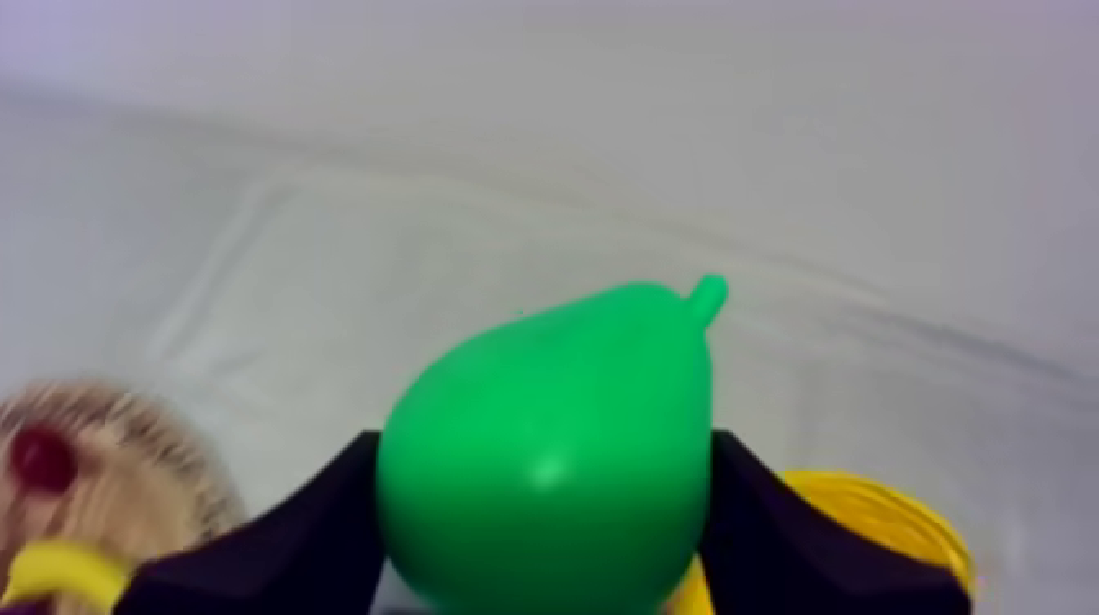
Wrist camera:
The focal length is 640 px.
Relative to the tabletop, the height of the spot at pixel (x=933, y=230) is 3.3 in.
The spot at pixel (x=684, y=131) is 3.6 in above the tabletop.
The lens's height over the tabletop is 15.1 in.
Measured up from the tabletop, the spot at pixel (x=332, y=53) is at 3.3 in.
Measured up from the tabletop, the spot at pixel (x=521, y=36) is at 5.1 in.
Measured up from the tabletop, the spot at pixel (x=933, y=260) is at 2.2 in.
